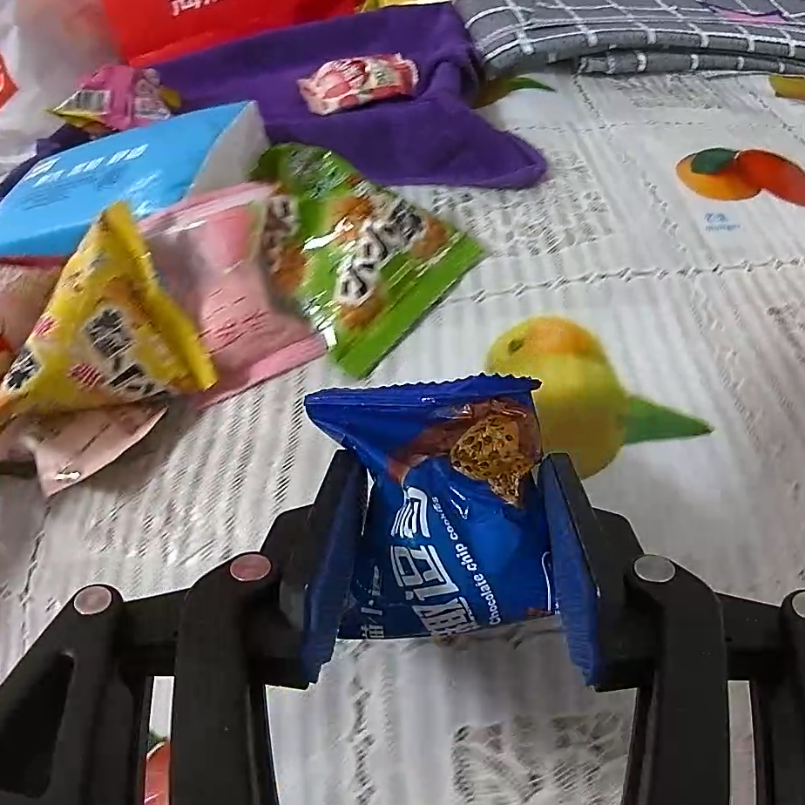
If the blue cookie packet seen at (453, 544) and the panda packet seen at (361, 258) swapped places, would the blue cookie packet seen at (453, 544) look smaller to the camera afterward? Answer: Yes
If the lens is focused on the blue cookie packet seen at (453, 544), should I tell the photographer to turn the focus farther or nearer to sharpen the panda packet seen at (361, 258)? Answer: Farther
